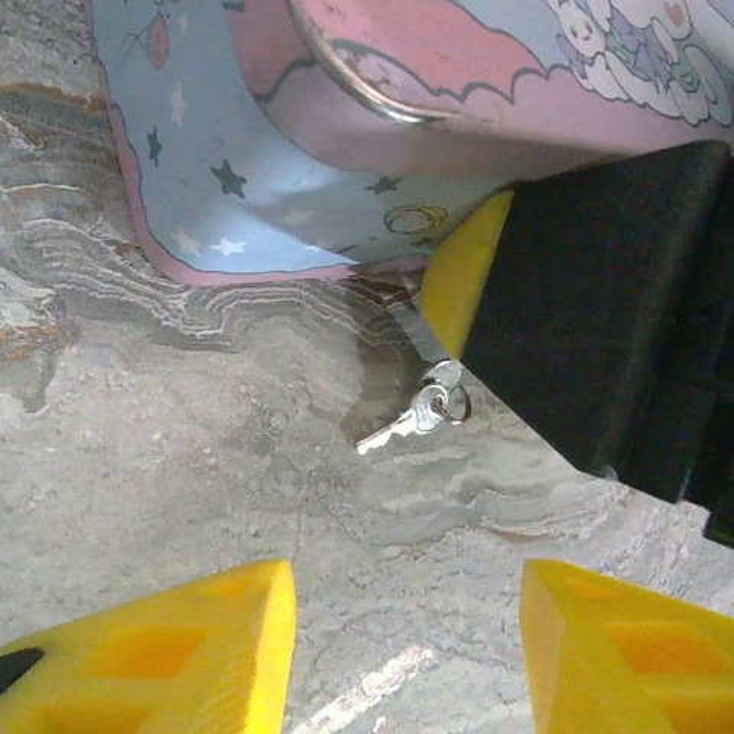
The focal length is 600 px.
Should the pale blue cartoon tin at (x=254, y=184) be moved right or left so that it lands in the horizontal middle of the photo?
Options: left | right
right
Against the pale blue cartoon tin at (x=254, y=184), is the small silver key at (x=415, y=418) farther from or nearer to the camera? Reply farther or closer.
Options: closer | farther
farther
To place the pale blue cartoon tin at (x=254, y=184) at the small silver key at (x=415, y=418), which direction across the image would it travel, left or right?
Options: left | right
right
To reach the small silver key at (x=415, y=418), which vertical direction in the picture must the pale blue cartoon tin at (x=254, y=184) travel?
Options: down | up
down
